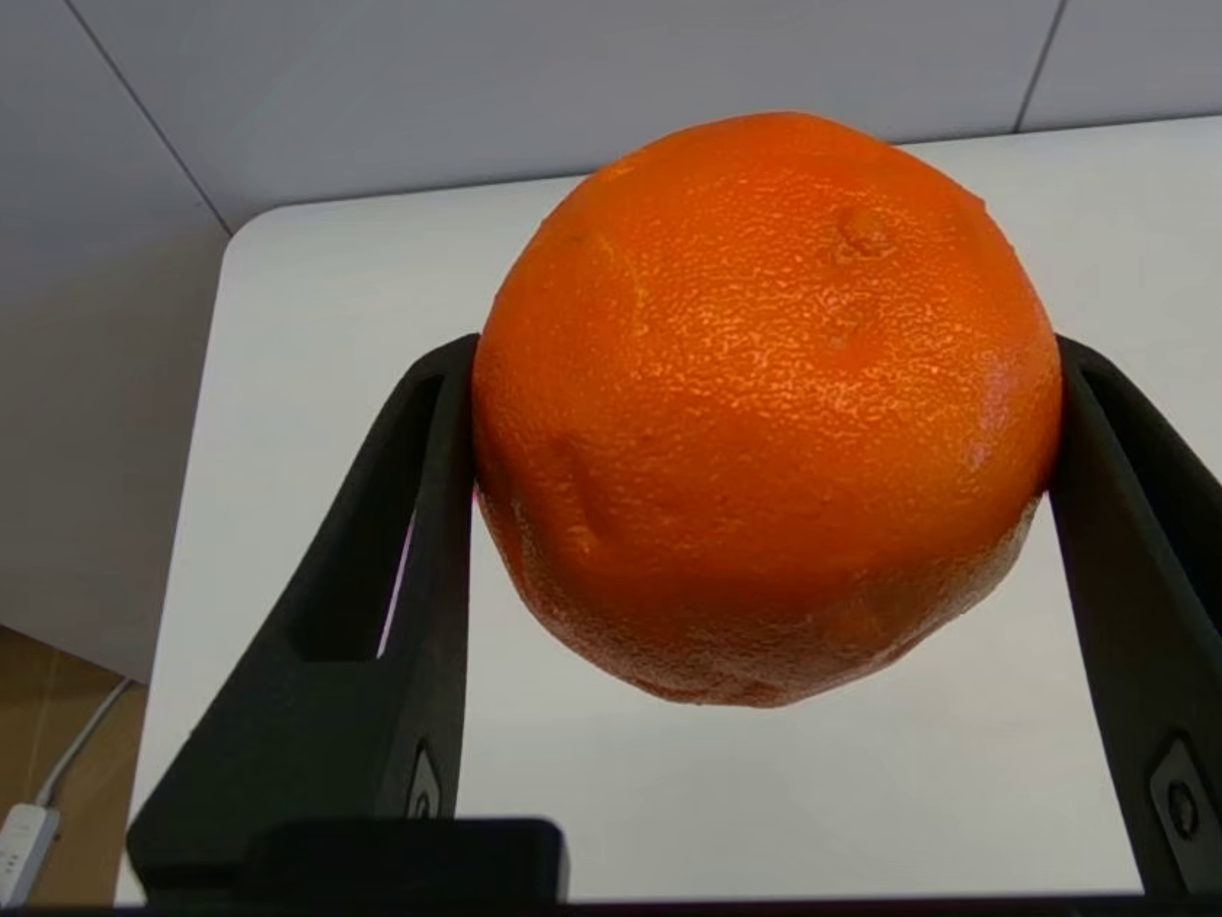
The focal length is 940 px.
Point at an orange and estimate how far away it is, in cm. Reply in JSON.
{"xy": [768, 368], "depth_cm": 9.0}
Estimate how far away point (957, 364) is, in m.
0.09
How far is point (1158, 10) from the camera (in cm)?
41.1
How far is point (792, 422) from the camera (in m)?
0.09
